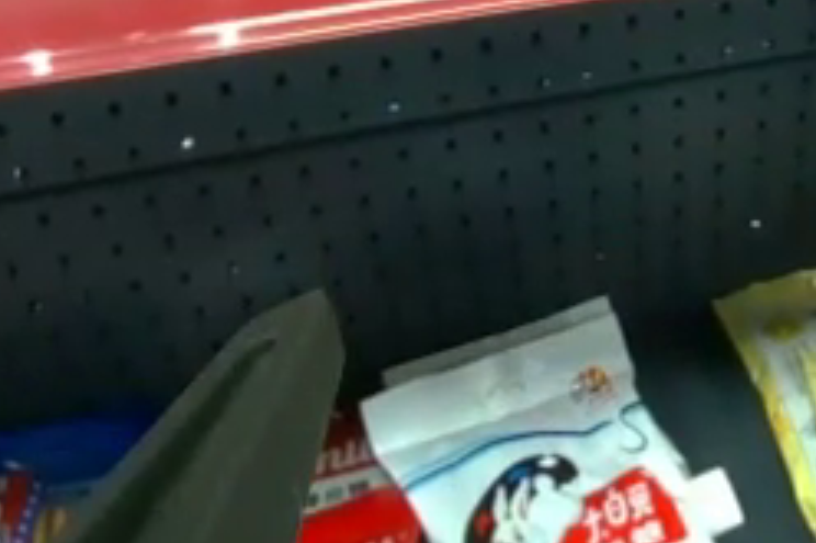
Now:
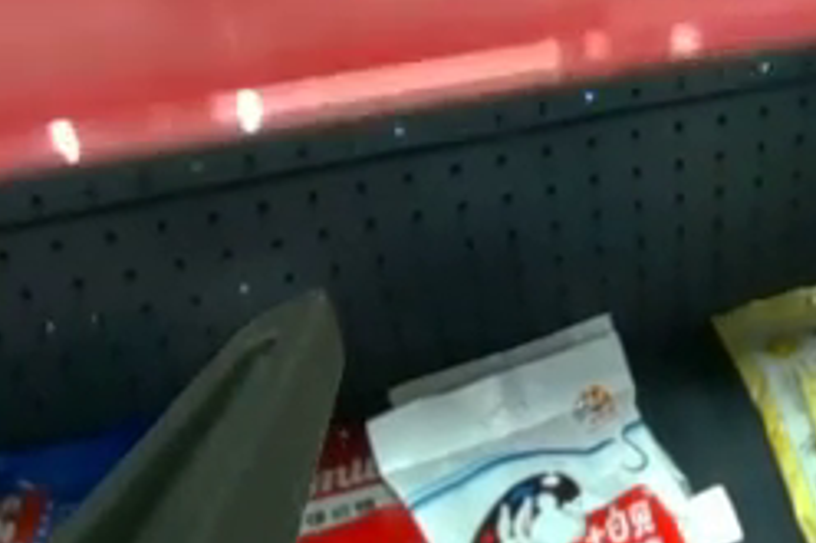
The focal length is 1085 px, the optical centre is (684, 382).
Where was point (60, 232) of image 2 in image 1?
[47, 206]
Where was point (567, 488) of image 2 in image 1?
[565, 470]
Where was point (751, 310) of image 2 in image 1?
[752, 292]
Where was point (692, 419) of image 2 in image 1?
[692, 400]
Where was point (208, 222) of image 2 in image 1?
[199, 197]
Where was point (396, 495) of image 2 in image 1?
[390, 476]
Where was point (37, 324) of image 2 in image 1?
[24, 301]
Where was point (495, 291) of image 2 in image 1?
[491, 271]
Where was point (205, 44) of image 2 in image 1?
out of view
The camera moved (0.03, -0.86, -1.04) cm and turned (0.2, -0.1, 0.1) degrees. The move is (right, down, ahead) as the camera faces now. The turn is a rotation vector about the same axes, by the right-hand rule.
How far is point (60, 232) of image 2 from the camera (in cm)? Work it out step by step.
Same point in image 1: (47, 206)
Lens distortion: small
With the camera's turn undone = (47, 206) rotated by (-0.2, 0.1, -0.1) degrees = (50, 211)
Shift in y = 211 − 232 = -21 px
Pixels from centre = 211 − 382 = -171 px
Depth = (focal length × move down − pixels from centre × move ahead) / shift = (1085 × (-0.86) − (-171) × (-1.04)) / (-21) = (-933.1 − 177.84) / (-21) = -1110.94 / (-21) = 52.9 cm
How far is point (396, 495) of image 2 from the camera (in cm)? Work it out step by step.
Same point in image 1: (390, 476)
Lens distortion: small
With the camera's turn undone = (390, 476) rotated by (-0.2, 0.1, -0.1) degrees = (392, 480)
Shift in y = 480 − 495 = -15 px
Pixels from centre = 480 − 382 = 98 px
Depth = (focal length × move down − pixels from centre × move ahead) / shift = (1085 × (-0.86) − 98 × (-1.04)) / (-15) = (-933.1 − (-101.92)) / (-15) = -831.18 / (-15) = 55.4 cm
